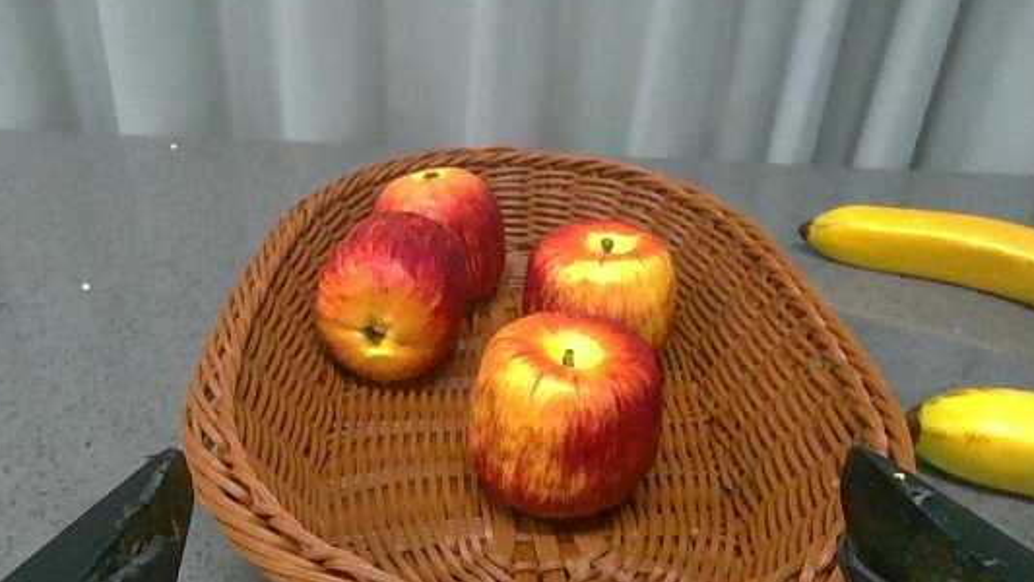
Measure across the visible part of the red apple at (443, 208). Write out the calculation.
Actual size ~ 6.7 cm
Endpoints: (406, 174), (504, 263)
Size in the image = sqrt((504 - 406)**2 + (263 - 174)**2) = 132 px
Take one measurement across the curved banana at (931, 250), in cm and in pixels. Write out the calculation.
Actual size ~ 4.0 cm
Endpoints: (925, 276), (941, 212)
Size in the image = sqrt((941 - 925)**2 + (276 - 212)**2) = 66 px
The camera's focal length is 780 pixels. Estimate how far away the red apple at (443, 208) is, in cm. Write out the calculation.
Depth = focal length * actual size / size in the image = 780 * 6.7 / 132 = 39.6 cm
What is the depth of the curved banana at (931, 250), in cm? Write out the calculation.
Depth = focal length * actual size / size in the image = 780 * 4.0 / 66 = 47.3 cm
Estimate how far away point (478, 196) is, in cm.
38.3
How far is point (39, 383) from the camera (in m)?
0.368
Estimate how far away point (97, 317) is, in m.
0.421
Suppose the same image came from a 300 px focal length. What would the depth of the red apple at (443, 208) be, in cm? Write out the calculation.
Depth = focal length * actual size / size in the image = 300 * 6.7 / 132 = 15.2 cm
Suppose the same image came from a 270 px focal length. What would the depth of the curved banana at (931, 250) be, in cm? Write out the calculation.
Depth = focal length * actual size / size in the image = 270 * 4.0 / 66 = 16.4 cm
